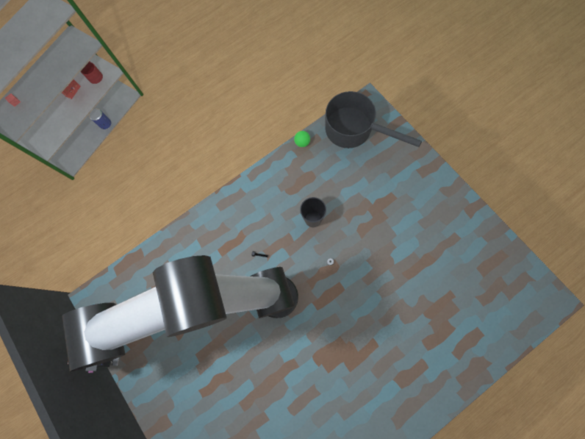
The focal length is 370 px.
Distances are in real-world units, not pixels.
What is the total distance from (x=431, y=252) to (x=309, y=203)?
1.410 feet

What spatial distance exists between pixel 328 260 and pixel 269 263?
194mm

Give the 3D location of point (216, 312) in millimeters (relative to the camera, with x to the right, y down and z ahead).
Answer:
(-123, 150, 591)

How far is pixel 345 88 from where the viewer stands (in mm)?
2139

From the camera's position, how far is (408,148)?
4.223 feet

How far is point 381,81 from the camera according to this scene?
2138 millimetres

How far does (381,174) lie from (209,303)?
85.9 cm

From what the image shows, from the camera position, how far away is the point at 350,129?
131.5cm

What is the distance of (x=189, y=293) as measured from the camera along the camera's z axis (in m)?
0.58

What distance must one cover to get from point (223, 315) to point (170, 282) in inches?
4.01

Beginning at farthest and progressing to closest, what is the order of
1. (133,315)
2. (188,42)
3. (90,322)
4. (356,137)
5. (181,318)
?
1. (188,42)
2. (356,137)
3. (90,322)
4. (133,315)
5. (181,318)

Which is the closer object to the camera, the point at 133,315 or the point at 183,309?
the point at 183,309

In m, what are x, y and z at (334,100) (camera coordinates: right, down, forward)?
(0.146, -0.413, 1.269)

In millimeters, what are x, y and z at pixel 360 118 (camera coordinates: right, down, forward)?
(246, -365, 1324)

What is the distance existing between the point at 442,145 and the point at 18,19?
2.12 metres

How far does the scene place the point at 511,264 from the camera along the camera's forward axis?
1.16 m

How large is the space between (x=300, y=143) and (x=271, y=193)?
201 mm

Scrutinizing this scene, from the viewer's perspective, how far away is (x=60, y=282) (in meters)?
1.92

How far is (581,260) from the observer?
1.81 meters

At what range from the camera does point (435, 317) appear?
3.717 feet

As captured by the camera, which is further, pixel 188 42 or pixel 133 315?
pixel 188 42

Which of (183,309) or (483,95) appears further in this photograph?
(483,95)

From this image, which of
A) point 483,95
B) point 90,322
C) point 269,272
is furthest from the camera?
point 483,95
